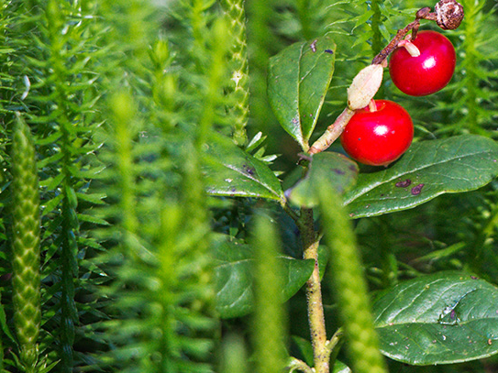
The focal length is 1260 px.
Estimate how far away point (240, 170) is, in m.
0.145
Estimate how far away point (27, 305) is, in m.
0.141
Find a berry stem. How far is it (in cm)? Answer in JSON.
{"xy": [400, 39], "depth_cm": 15.2}
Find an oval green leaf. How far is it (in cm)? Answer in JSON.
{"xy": [427, 175], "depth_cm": 14.6}
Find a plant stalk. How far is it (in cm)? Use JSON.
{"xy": [316, 321], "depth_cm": 14.8}
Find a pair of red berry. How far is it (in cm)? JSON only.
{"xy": [390, 117], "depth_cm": 14.8}
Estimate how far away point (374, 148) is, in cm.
14.8
